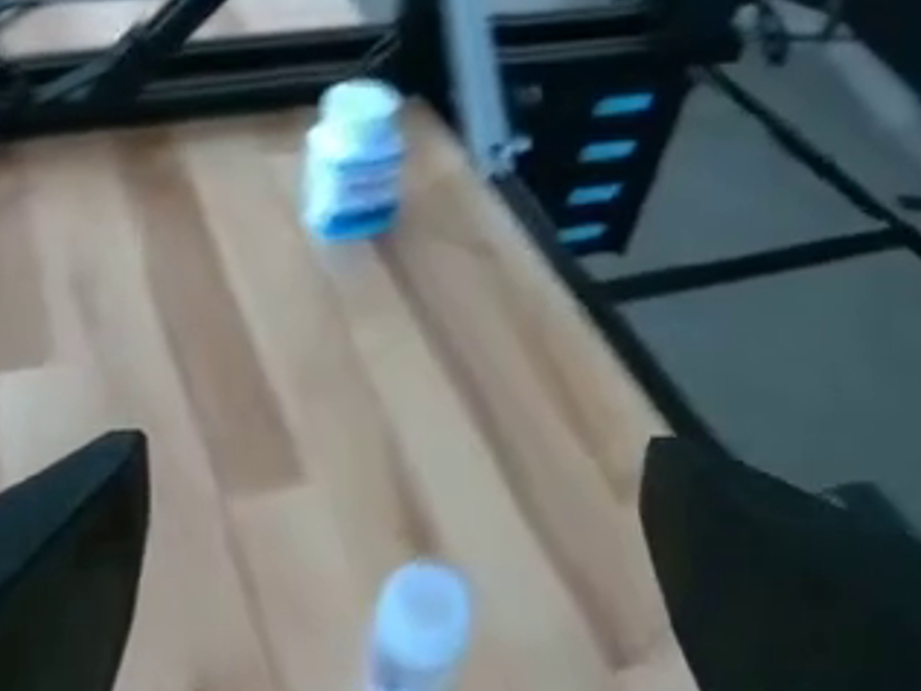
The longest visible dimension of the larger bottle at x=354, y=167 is 0.092 meters.
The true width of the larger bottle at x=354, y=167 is 0.054 meters.
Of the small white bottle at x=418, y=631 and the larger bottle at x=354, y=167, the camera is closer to the small white bottle.
